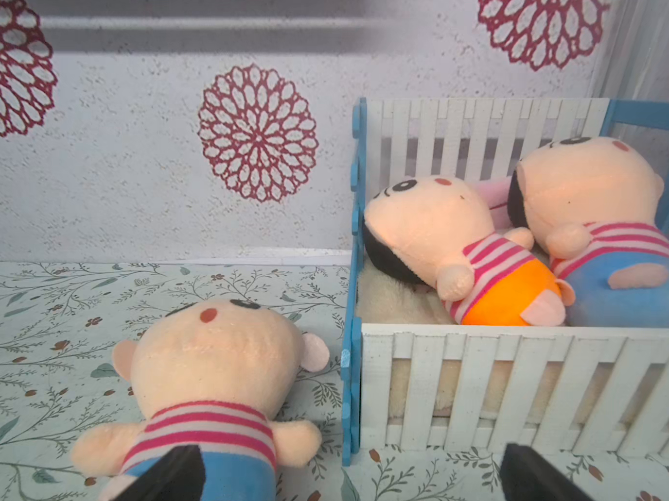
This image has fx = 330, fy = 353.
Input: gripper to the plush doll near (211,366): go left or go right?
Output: Left, judging by the image.
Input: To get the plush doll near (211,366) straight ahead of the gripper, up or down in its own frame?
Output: The gripper should go down.
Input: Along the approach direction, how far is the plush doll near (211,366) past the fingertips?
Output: 9.3 cm or so.
